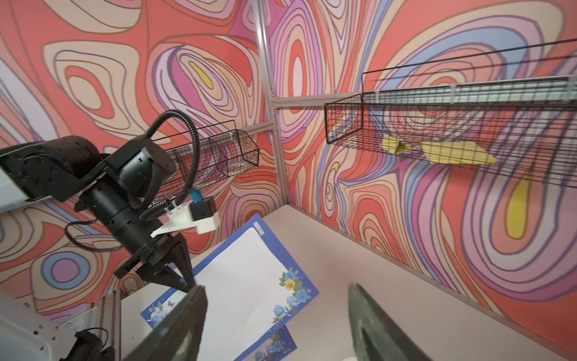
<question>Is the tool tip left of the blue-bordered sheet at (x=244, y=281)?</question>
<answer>Nope</answer>
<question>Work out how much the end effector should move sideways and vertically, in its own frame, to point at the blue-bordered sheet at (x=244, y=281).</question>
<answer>60 millimetres left / 203 millimetres down</answer>
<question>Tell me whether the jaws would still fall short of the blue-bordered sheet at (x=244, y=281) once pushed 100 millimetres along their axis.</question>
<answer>Yep</answer>
